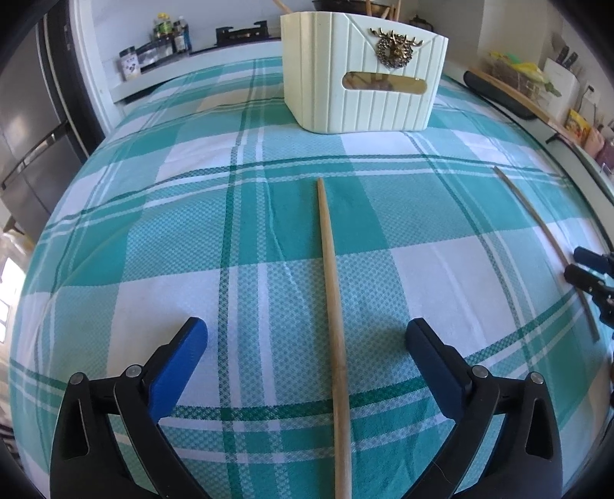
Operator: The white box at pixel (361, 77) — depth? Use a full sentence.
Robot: The photo places the white box at pixel (361, 77) at a depth of 16.2 cm.
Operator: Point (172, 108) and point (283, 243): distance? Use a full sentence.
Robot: The direct distance between point (172, 108) and point (283, 243) works out to 34.6 cm.
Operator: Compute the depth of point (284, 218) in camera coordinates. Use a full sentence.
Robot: The scene depth at point (284, 218) is 14.8 cm.
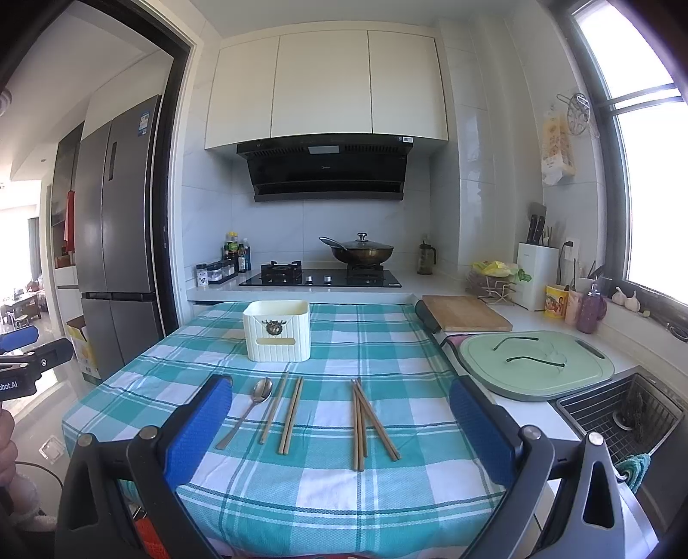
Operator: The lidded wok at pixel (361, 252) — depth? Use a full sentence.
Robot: The photo places the lidded wok at pixel (361, 252) at a depth of 119.1 cm.
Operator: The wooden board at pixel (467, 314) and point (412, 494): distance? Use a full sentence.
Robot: The direct distance between the wooden board at pixel (467, 314) and point (412, 494) works out to 57.4 cm.
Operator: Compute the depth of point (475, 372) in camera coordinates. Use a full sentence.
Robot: The scene depth at point (475, 372) is 42.8 cm.
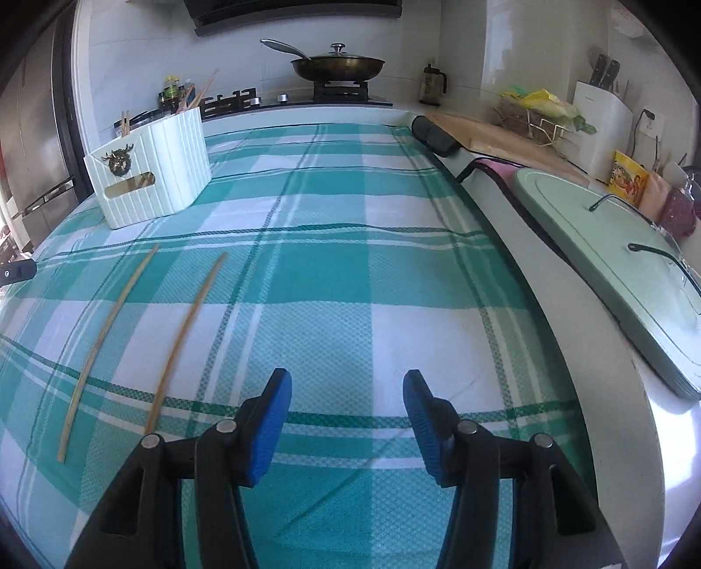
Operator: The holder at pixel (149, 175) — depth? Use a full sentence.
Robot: The photo places the holder at pixel (149, 175) at a depth of 23.1 cm.
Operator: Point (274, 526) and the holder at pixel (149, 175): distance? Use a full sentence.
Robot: The direct distance between point (274, 526) and the holder at pixel (149, 175) works out to 35.3 cm.
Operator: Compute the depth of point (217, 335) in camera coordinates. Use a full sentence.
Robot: The scene depth at point (217, 335) is 15.9 cm.
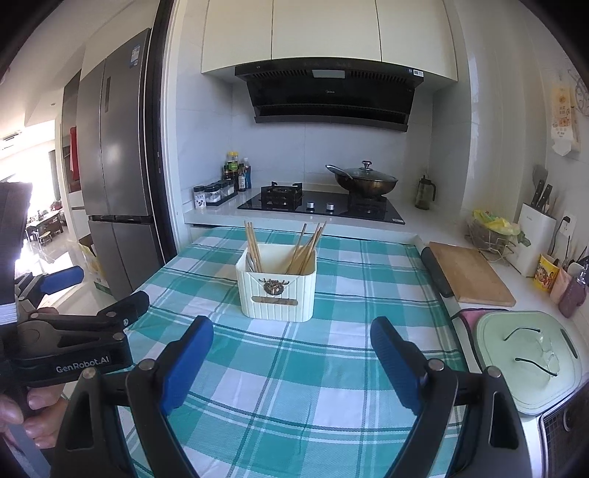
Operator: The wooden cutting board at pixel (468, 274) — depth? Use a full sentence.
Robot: The photo places the wooden cutting board at pixel (468, 274) at a depth of 48.3 cm.
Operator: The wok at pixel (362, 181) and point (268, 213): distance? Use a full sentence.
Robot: The direct distance between the wok at pixel (362, 181) and point (268, 213) works out to 42.6 cm.
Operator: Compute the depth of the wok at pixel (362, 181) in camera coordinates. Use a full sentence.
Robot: The scene depth at the wok at pixel (362, 181) is 90.2 cm.
